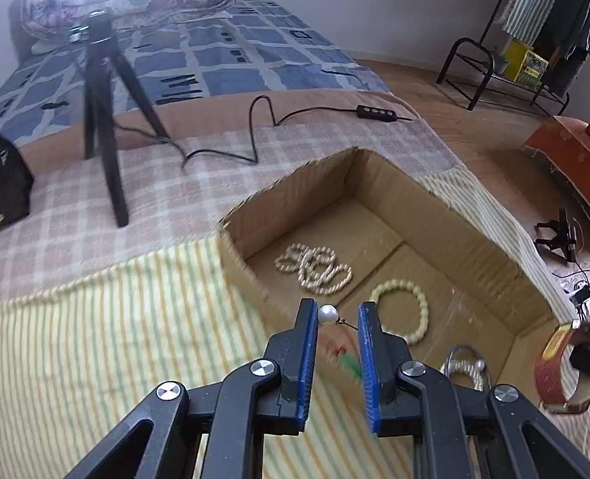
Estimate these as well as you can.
The point at (x=165, y=247) is at a depth of 25.3 cm.
The point at (x=139, y=366) is at a depth of 19.1 cm.
The point at (x=270, y=82) is at a depth of 51.0 cm.
The point at (x=503, y=264) is at a depth of 23.0 cm.
The point at (x=499, y=195) is at a depth of 96.6 cm.
The point at (x=369, y=223) is at a depth of 29.7 cm.
From the viewpoint of this photo, the point at (x=232, y=283) is 24.3 cm away.
The point at (x=232, y=283) lies at a distance from the point at (x=369, y=223) of about 14.5 cm.
